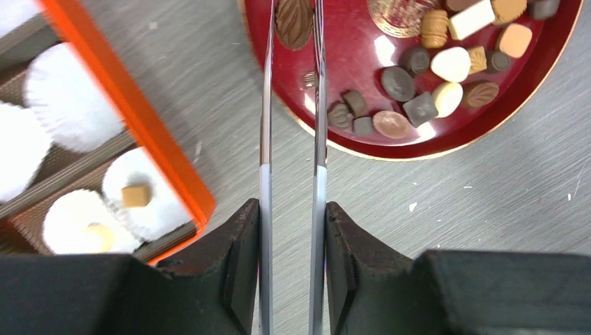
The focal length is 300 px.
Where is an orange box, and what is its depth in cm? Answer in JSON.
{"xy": [139, 125], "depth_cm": 25.1}
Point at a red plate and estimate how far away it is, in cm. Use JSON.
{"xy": [349, 35], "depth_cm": 28.4}
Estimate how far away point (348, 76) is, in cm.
29.3
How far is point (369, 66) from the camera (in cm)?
29.1
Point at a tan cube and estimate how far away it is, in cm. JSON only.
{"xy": [135, 196], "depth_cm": 29.8}
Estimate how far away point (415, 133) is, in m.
0.31
